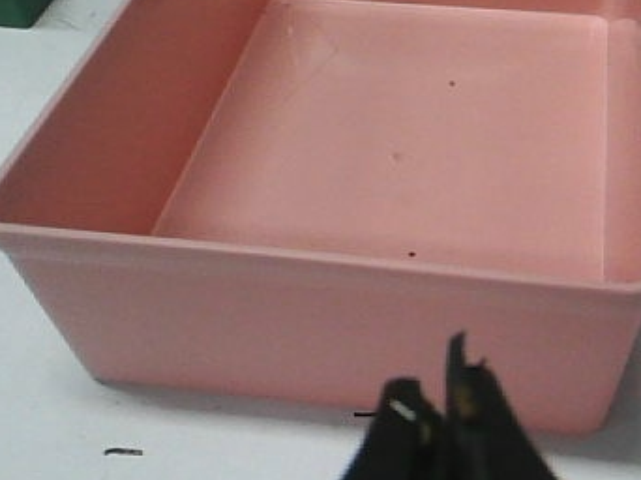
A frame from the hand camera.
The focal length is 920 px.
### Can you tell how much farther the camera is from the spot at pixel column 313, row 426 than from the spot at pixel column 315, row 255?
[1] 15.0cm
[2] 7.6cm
[2]

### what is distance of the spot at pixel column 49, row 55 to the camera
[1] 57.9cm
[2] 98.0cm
[1]

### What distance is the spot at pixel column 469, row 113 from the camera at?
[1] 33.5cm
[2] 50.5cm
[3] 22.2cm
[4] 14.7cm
[2]

